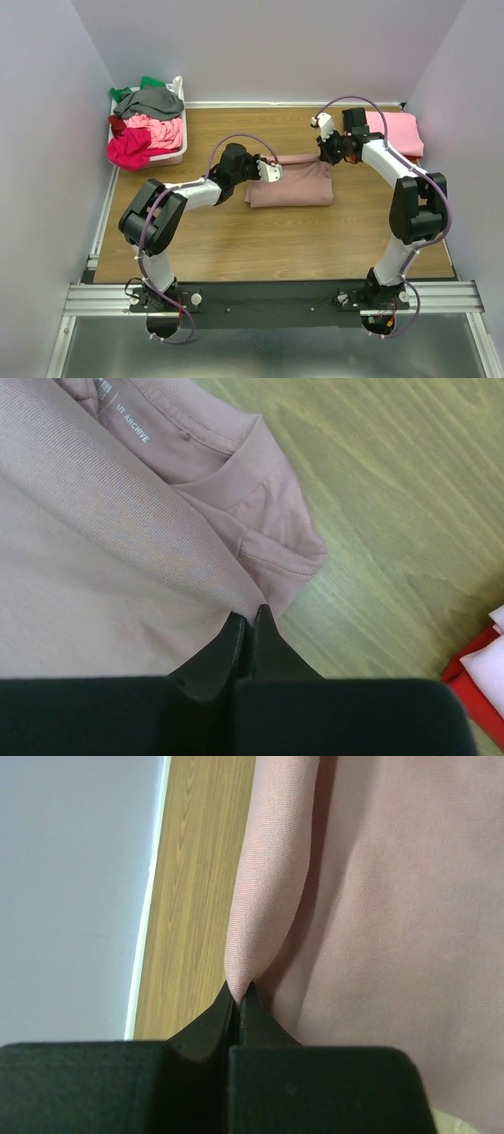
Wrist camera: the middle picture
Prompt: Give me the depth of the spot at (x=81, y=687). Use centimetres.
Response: ~3.5 cm.

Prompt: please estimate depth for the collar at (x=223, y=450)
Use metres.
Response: ~0.217 m.

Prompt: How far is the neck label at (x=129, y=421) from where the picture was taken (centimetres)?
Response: ~21.2 cm.

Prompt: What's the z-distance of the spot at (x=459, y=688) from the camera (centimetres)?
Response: ~22.5 cm.

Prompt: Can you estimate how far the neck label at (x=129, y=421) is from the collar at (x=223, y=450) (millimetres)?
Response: ~55 mm.

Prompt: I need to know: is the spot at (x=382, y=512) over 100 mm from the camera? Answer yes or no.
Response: Yes.

